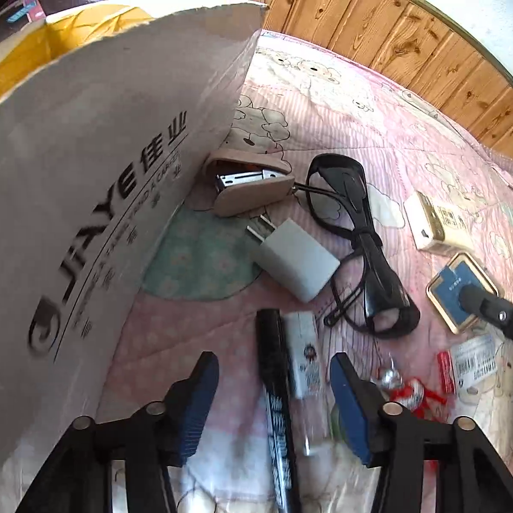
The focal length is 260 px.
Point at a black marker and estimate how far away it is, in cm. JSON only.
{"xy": [272, 353], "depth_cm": 13.5}
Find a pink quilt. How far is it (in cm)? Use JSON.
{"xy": [306, 103], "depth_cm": 24.7}
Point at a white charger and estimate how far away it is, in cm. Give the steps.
Location: (289, 253)
Opposite edges: (270, 275), (306, 232)
Span in the image = sqrt((306 - 270)^2 + (275 - 232)^2) = 56 px
True span ≈ 3.3 cm
Distance = focal length * true span / span in the image = 260 * 3.3 / 56 = 15.3 cm
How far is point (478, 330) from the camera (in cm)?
20.2
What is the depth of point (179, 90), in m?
0.07
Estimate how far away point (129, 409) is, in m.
0.11
